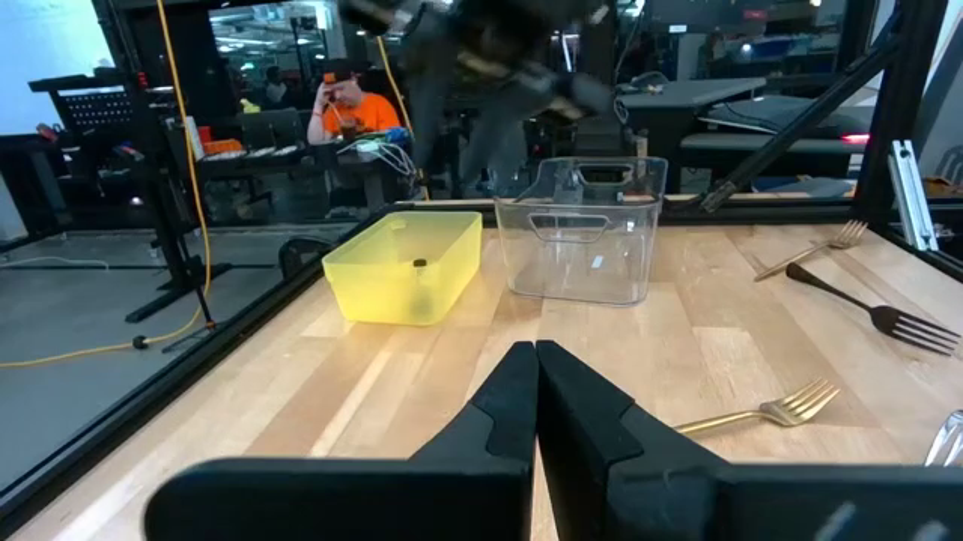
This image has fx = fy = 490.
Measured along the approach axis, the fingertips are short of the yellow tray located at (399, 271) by 13.6 inches.
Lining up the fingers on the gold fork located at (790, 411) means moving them 7.8 inches right and 5.7 inches down.
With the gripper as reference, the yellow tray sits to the left.
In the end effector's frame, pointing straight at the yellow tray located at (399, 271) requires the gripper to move down.
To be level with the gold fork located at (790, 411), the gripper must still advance 7.3 inches.
